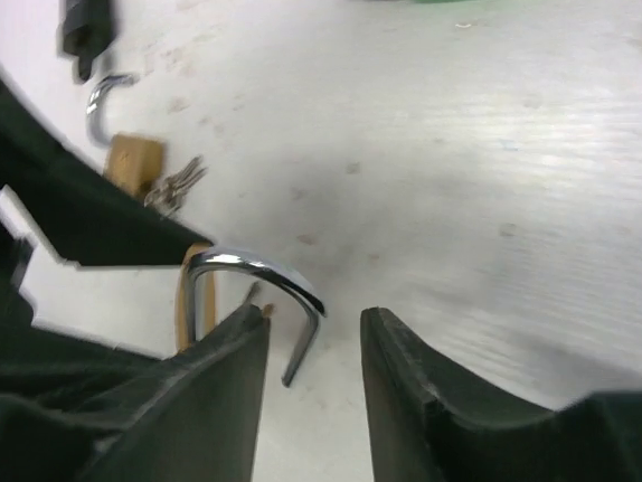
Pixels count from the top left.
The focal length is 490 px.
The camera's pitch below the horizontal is 48 deg.
